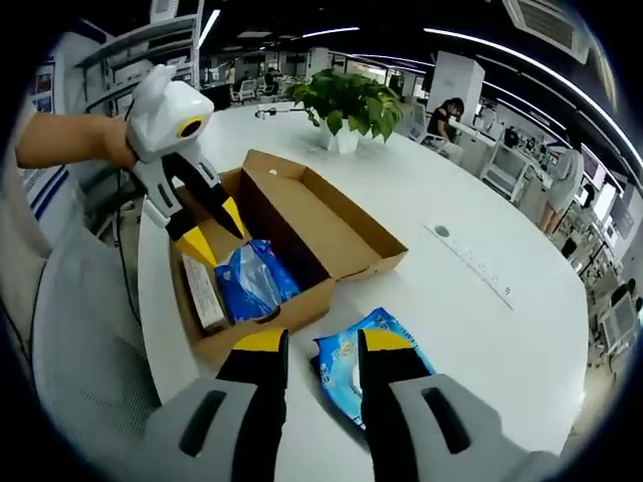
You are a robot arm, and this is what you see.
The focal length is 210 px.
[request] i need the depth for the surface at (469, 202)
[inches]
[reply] 21.9
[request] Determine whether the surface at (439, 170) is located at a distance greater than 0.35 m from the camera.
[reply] yes
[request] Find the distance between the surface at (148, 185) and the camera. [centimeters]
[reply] 14.0
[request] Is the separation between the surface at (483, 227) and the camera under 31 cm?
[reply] no
